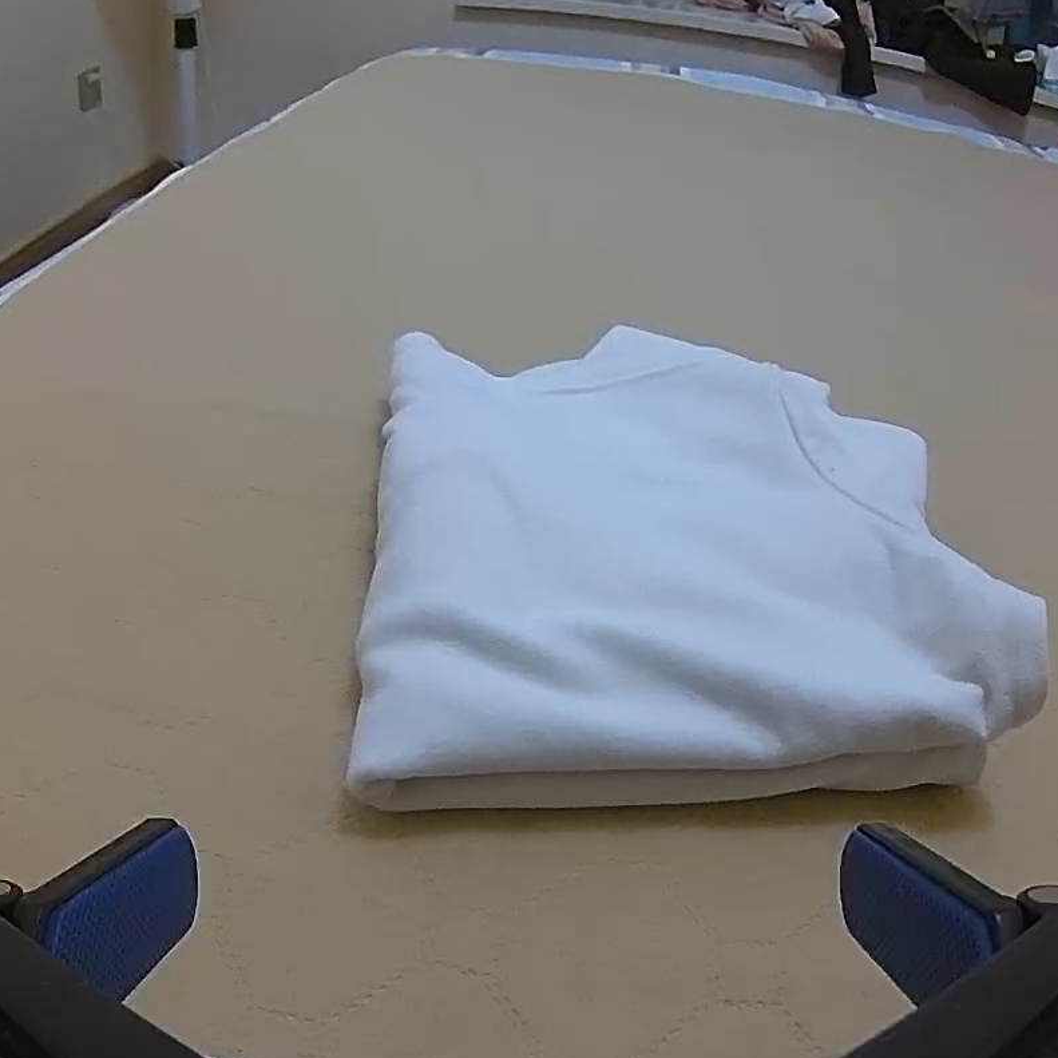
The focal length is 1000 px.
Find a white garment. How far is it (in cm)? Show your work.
Location: (654, 574)
Endpoints: (375, 570), (965, 560)
Apparent size = √((965 - 375)² + (570 - 560)²) = 590 px
Real size ≈ 22.4 cm
Depth = focal length · real size / apparent size = 1000 · 22.4 / 590 = 38.0 cm
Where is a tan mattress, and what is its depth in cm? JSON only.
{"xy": [59, 605], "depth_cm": 38.4}
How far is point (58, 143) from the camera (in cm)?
180.2
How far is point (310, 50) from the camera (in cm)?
196.6
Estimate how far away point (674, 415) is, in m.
0.456
